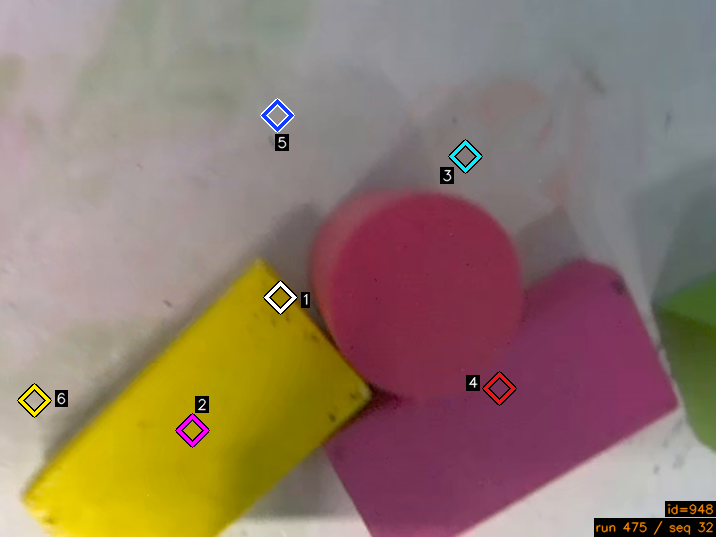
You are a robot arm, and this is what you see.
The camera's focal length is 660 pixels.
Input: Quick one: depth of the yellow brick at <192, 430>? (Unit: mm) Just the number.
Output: 114
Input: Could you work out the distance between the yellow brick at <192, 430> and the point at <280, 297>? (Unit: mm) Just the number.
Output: 27
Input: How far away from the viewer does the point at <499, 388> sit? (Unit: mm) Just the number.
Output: 123
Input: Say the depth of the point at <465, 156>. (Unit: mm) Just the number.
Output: 133
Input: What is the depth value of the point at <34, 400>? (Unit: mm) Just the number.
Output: 123
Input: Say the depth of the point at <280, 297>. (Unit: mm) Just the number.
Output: 115
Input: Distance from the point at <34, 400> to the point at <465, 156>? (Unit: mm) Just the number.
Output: 95
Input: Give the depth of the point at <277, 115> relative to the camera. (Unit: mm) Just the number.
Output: 125
